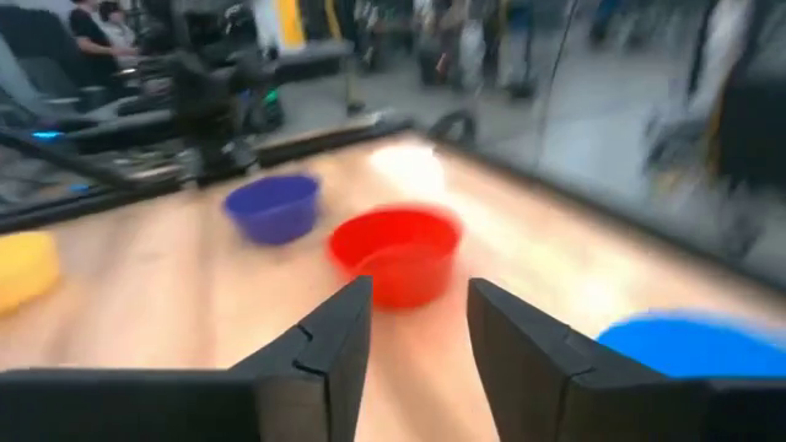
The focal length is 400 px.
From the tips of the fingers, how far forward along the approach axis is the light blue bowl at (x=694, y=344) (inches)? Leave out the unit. 3.7
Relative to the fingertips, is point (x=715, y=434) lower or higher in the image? lower
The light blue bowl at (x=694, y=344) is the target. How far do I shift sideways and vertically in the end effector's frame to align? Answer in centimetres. 16.7 right; 9.2 down
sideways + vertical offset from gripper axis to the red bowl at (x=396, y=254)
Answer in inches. 0.2 left; 4.5 down
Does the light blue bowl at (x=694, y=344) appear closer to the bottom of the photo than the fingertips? yes
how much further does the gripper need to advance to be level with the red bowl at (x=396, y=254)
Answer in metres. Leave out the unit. 0.269
